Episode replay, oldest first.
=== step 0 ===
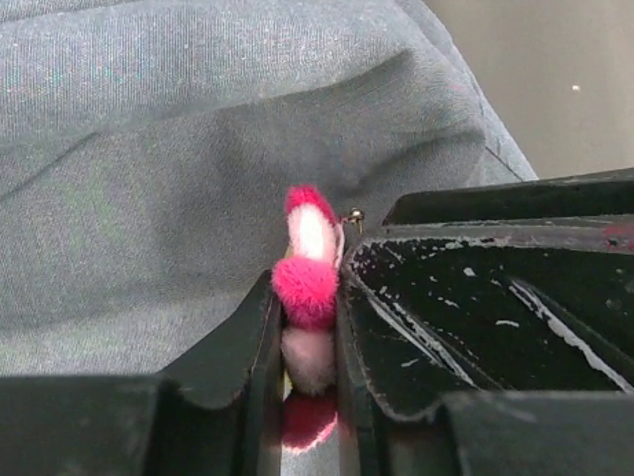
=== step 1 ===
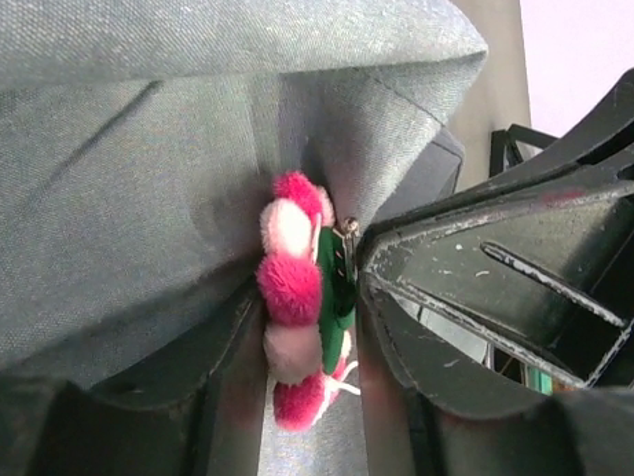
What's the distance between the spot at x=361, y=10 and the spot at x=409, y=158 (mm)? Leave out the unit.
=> 57
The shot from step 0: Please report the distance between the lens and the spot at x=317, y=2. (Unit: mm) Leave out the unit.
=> 132
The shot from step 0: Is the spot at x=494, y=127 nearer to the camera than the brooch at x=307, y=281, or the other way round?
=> brooch at x=307, y=281
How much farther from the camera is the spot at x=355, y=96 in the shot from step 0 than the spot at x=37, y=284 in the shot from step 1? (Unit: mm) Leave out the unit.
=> 65
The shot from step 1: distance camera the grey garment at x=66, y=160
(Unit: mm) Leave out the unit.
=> 99
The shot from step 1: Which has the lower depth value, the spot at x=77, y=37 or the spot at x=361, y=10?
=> spot at x=77, y=37
